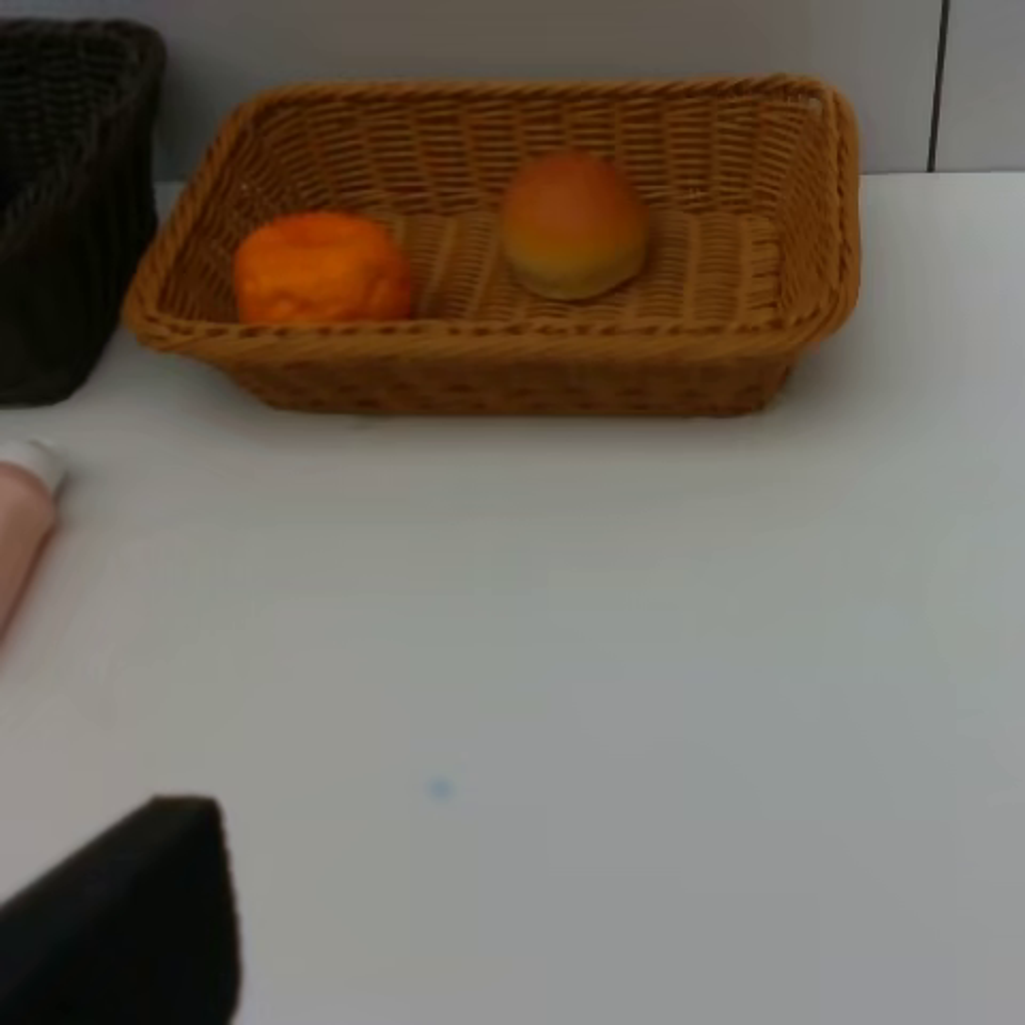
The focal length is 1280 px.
I'm curious how long the tan basket at [492, 372] is. (in mm) Format: JSON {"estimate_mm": 290}
What's the depth of the tan basket at [492, 372] in this frame? (in mm) Format: JSON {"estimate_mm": 511}
Please report the distance between the lens and the tangerine at [321, 267]. (in mm) Format: JSON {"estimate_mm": 516}
